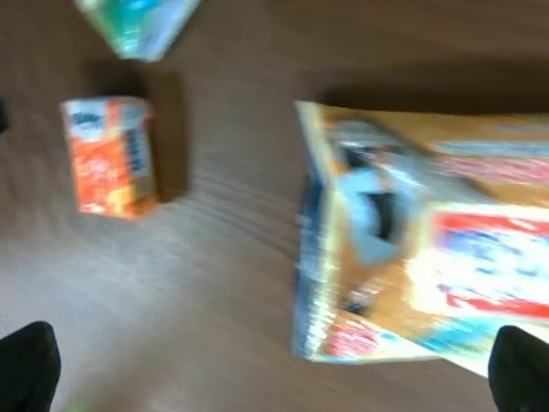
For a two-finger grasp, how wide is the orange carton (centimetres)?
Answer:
5.0 centimeters.
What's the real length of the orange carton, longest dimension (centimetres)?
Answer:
7.2 centimeters.
